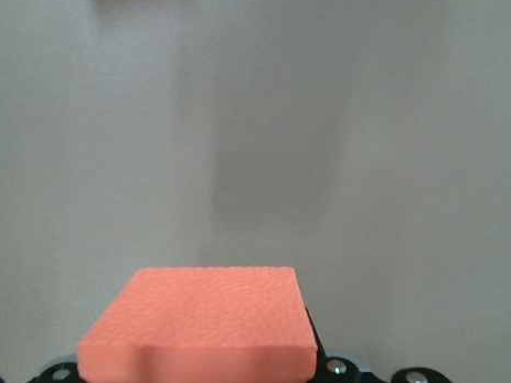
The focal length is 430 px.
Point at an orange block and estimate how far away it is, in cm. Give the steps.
Location: (199, 350)
Opposite edges: (78, 350), (316, 350)
Size in pixels = 316 - 78 = 238 px
Actual size ≈ 6.0 cm
Depth = focal length × actual size / size in pixels = 430 × 6.0 / 238 = 10.8 cm
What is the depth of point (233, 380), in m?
0.108
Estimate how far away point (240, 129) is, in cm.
24.7
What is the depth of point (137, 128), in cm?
24.3
